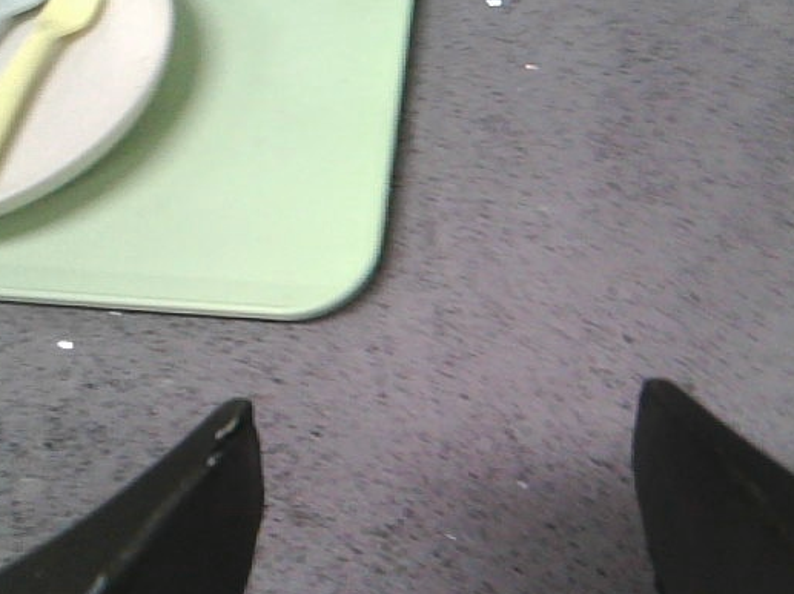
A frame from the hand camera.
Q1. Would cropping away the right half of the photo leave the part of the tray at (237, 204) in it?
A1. Yes

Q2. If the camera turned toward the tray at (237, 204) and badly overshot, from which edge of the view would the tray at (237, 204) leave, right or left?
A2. Right

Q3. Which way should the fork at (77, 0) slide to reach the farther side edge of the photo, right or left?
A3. Right

